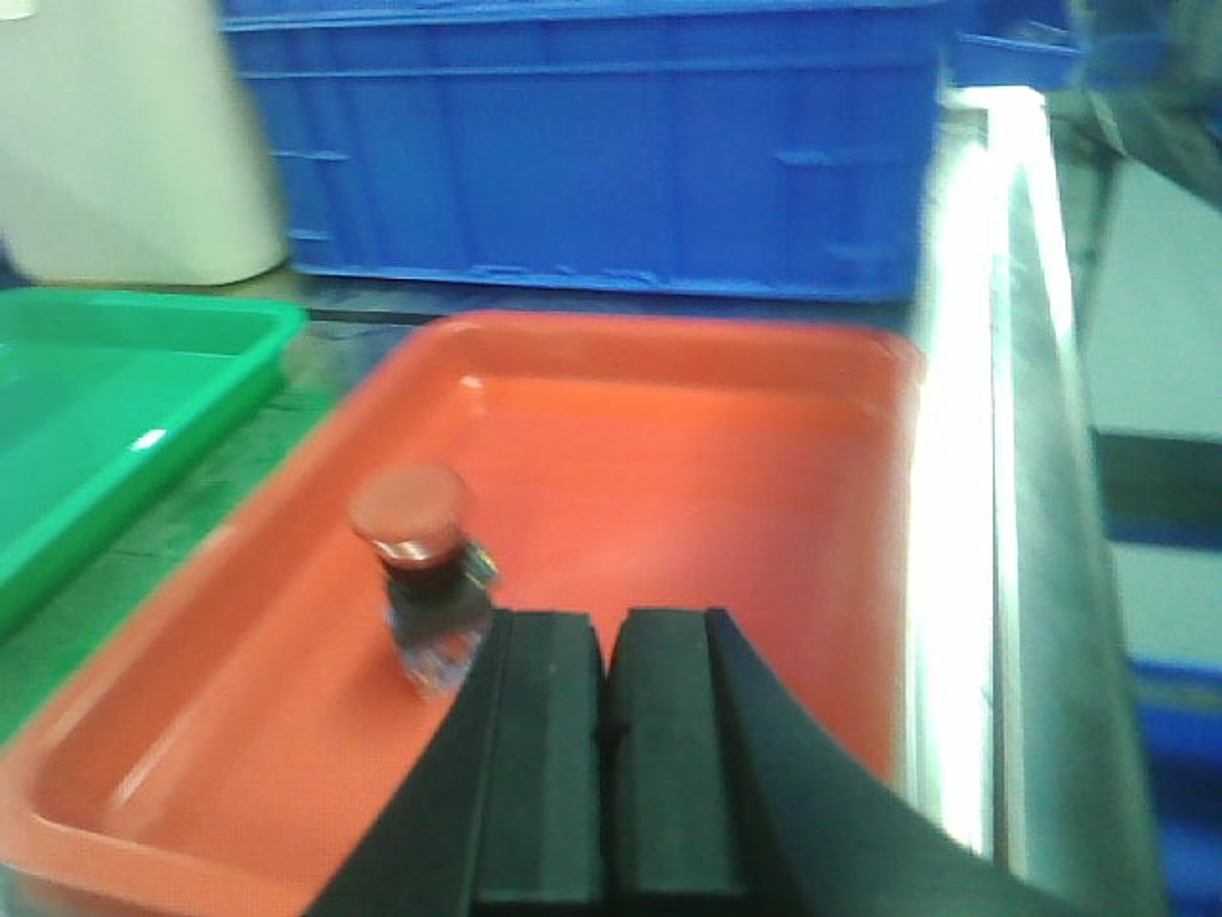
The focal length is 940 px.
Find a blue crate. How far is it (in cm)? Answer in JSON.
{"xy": [736, 148], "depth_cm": 50.6}
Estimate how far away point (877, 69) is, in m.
0.462
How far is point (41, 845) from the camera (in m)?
0.261
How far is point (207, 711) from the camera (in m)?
0.333
